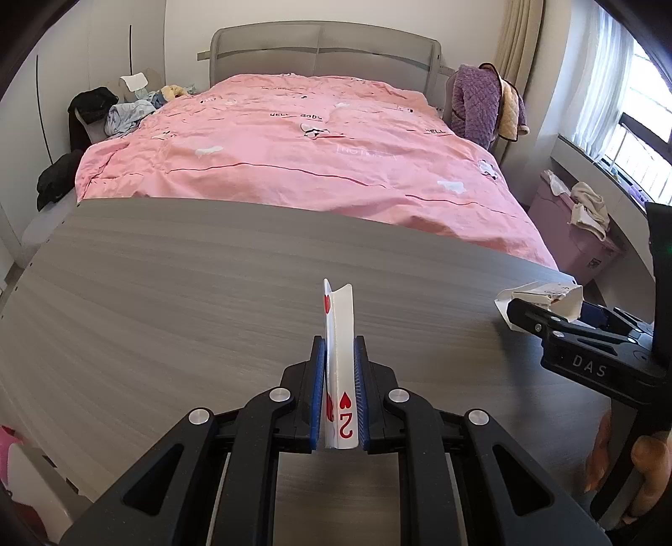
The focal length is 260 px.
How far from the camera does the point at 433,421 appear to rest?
6.5 centimetres

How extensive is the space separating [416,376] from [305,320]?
0.276 feet

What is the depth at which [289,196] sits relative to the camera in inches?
16.42

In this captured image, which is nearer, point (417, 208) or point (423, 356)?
point (423, 356)

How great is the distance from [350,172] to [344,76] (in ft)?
5.612

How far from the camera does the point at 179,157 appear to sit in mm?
500

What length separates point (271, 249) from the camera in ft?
0.705

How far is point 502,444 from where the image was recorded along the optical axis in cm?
5.1

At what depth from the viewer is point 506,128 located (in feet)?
3.216

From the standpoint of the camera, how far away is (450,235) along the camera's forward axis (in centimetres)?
40.7

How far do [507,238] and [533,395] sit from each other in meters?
0.367

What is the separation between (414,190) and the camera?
19.72 inches

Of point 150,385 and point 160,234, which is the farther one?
point 160,234

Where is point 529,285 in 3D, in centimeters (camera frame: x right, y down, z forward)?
(15.8, -0.1, 16.9)

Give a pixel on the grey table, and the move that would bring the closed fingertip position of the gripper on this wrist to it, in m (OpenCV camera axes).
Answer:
(168,294), offset (-0.133, -0.029, 0.043)

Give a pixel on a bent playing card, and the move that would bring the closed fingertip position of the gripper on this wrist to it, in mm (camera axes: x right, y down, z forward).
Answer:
[341,336], offset (2, -12, -13)

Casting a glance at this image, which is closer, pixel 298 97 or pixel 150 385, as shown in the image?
pixel 150 385

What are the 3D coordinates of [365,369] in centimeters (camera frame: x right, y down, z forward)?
(1.0, 3.1, 9.2)

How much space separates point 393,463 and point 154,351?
0.171m
